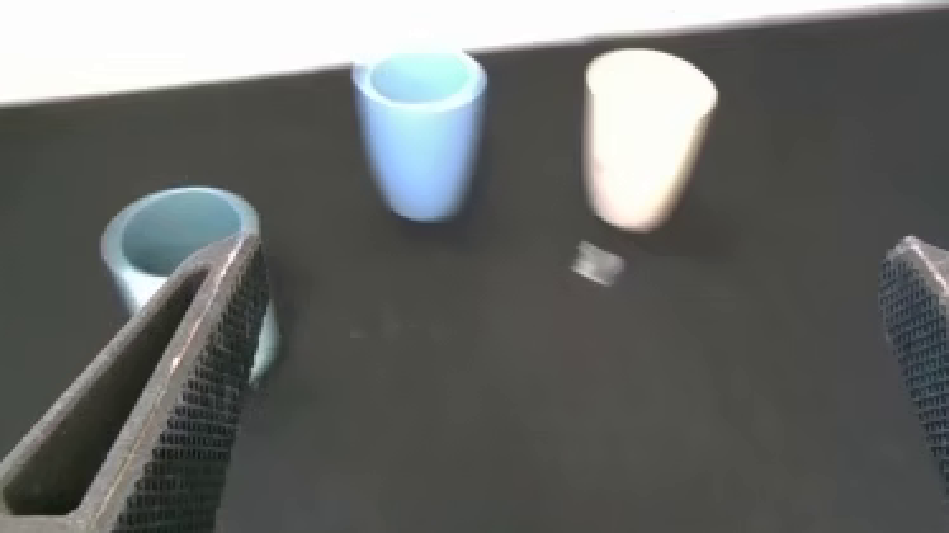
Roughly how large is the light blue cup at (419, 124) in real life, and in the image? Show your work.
True size ≈ 11.2 cm
Endpoints: (419, 52), (419, 219)
Size in pixels = 219 − 52 = 167 px
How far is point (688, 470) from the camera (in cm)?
44.4
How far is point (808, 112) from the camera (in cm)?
68.5
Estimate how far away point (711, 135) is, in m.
0.656
